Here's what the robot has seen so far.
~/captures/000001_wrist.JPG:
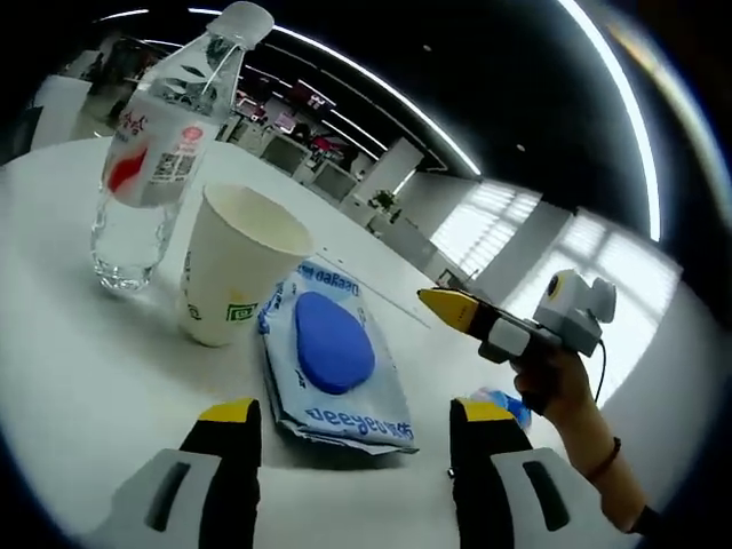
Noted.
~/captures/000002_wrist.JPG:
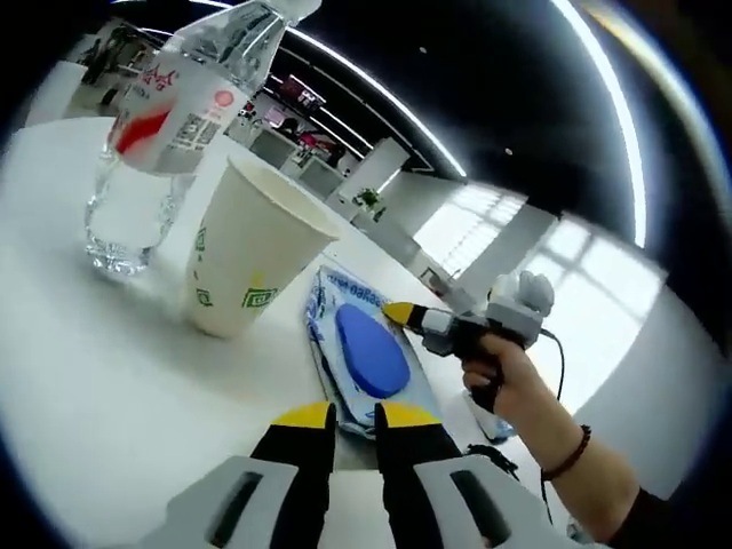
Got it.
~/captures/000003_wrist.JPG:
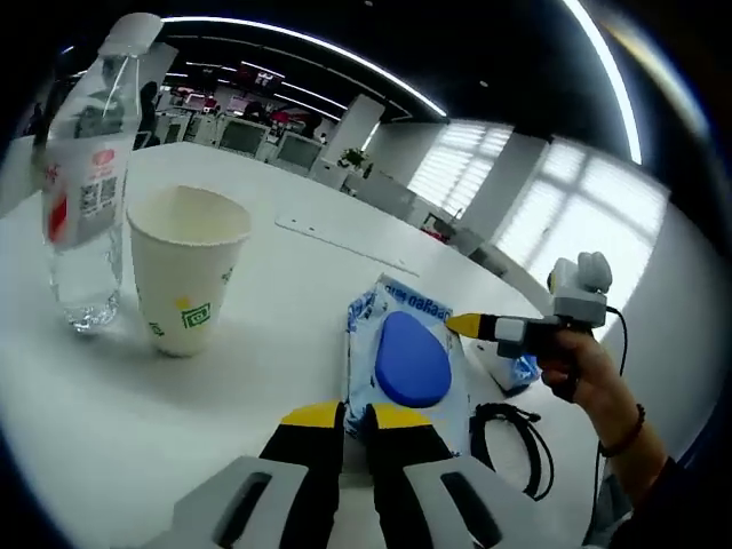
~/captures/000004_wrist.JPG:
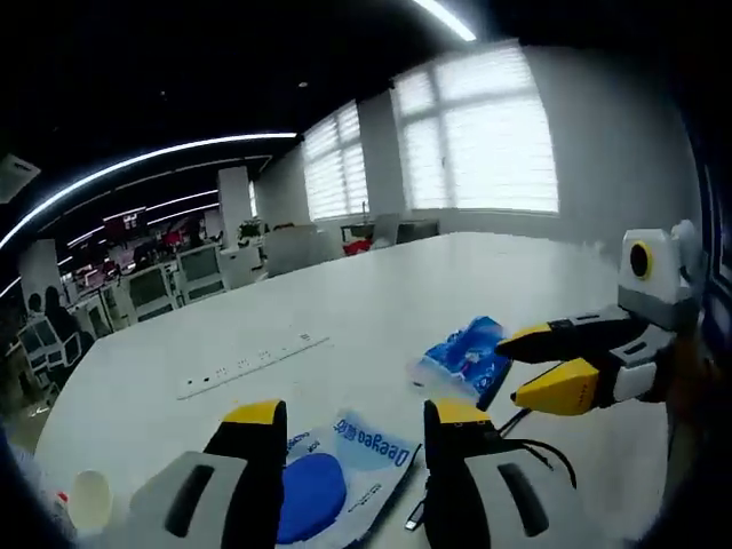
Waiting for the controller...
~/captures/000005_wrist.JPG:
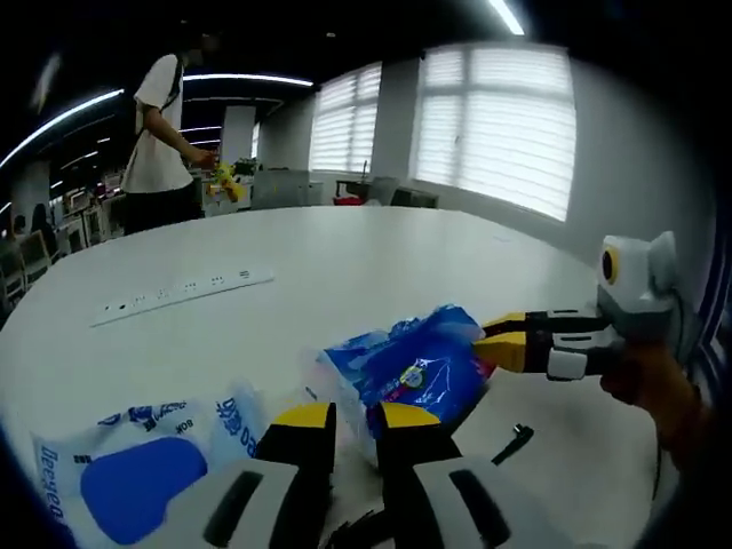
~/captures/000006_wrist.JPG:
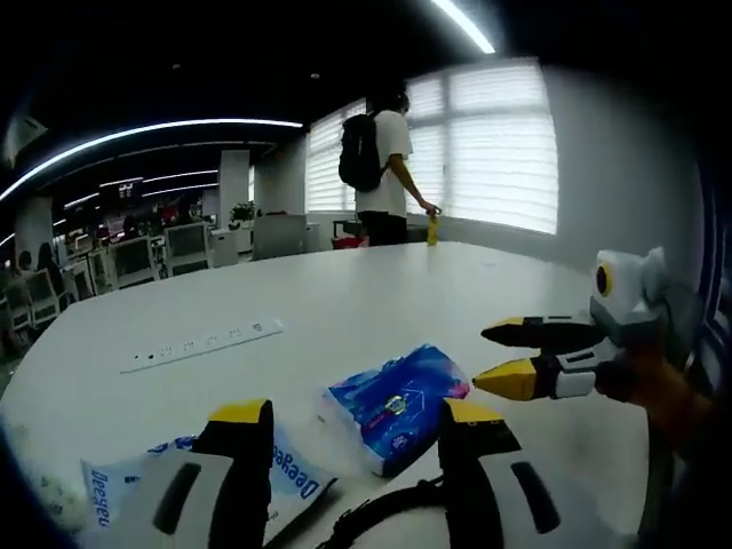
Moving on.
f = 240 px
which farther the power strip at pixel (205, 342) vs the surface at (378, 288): The surface at (378, 288)
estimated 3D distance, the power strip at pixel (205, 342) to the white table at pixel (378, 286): 0.43 meters
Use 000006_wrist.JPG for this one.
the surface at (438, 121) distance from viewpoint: 2.00 meters
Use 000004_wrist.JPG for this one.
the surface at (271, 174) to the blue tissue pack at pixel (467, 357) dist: 6.78 meters
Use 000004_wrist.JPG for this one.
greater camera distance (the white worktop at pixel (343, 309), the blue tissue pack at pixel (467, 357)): The white worktop
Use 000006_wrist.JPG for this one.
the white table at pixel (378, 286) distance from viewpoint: 0.62 meters
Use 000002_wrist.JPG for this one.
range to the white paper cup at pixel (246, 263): 0.09 meters
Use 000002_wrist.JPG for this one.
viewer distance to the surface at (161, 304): 0.10 meters
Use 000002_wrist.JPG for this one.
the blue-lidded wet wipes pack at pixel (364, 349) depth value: 0.18 meters
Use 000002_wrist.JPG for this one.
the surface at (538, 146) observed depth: 1.87 meters
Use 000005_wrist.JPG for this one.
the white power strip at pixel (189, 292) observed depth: 0.27 meters
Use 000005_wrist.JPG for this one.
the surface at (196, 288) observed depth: 0.28 meters
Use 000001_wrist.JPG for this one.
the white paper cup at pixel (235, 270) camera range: 0.10 meters
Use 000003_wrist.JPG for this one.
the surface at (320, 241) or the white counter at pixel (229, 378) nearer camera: The white counter at pixel (229, 378)
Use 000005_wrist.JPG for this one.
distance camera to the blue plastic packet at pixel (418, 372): 0.15 meters
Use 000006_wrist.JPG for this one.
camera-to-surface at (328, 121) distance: 3.58 meters
